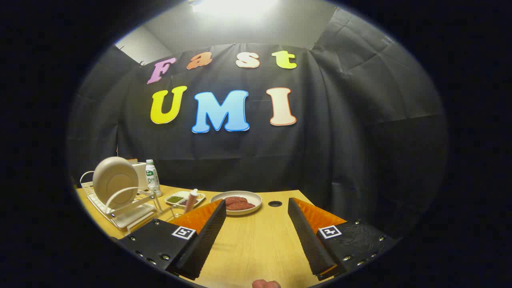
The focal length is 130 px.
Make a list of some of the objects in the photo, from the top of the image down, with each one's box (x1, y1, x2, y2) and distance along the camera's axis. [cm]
- yellow letter U: [150, 86, 187, 124], 67.5 cm
- blue letter M: [192, 90, 249, 133], 74.0 cm
- white bottle: [146, 159, 162, 197], 41.6 cm
- pink tube: [184, 189, 198, 214], 17.3 cm
- white plate: [210, 191, 262, 215], 49.8 cm
- reddish-brown meat: [225, 196, 247, 206], 45.7 cm
- reddish-brown meat: [226, 202, 255, 210], 41.2 cm

